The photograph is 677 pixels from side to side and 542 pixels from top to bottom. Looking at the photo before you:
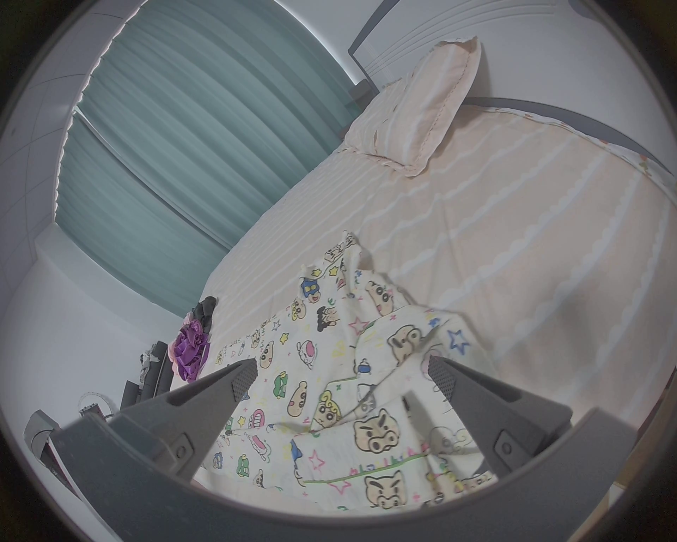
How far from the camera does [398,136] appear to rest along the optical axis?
1.225 feet

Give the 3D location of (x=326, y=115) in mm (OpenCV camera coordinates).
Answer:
(-90, -1204, 1149)

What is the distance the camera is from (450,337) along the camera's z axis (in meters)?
0.158

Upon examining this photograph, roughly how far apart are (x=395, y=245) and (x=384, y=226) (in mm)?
58

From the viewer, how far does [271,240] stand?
73.7 centimetres

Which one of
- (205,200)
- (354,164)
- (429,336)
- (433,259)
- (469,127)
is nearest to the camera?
(429,336)

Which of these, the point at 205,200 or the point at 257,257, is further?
the point at 205,200

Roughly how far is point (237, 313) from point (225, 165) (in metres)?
1.280

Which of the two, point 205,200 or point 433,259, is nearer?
point 433,259

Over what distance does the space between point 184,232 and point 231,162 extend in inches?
32.70

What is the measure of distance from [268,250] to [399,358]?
65.1cm

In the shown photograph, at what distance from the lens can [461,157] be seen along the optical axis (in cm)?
29.3

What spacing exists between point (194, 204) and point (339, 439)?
6.099 ft

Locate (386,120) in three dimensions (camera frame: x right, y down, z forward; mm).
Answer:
(143, -442, 430)

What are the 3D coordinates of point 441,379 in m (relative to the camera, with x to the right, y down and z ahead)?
(0.051, 0.054, 0.074)

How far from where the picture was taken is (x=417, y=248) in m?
0.254

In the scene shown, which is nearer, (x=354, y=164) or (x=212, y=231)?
(x=354, y=164)

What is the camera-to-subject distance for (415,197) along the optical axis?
0.320 metres

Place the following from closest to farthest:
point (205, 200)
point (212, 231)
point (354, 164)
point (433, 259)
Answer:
point (433, 259), point (354, 164), point (205, 200), point (212, 231)

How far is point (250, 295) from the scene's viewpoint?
56.1 cm

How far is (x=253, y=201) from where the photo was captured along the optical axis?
4.616ft

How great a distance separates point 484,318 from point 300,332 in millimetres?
278

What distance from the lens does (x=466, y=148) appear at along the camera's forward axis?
29.7cm
